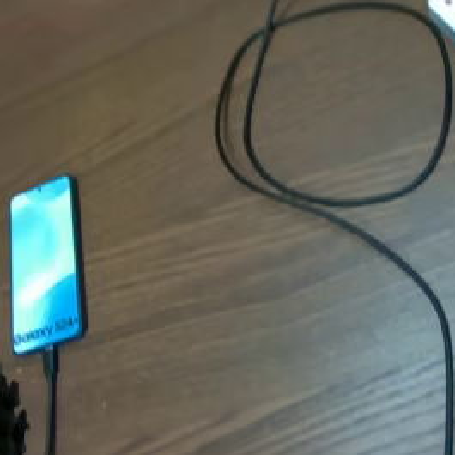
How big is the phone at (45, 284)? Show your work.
Physical size ≈ 15.7 cm
Edges: (41, 183), (49, 345)
Size in pixels = sqrt((49 - 41)^2 + (345 - 183)^2) = 162 px
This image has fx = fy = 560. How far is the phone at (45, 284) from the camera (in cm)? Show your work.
Distance = focal length * physical size / size in pixels = 560 * 15.7 / 162 = 54.3 cm
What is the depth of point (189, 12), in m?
0.565
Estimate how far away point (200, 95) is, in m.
0.525
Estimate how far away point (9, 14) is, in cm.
66.6
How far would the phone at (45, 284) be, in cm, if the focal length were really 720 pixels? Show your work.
Distance = focal length * physical size / size in pixels = 720 * 15.7 / 162 = 69.8 cm
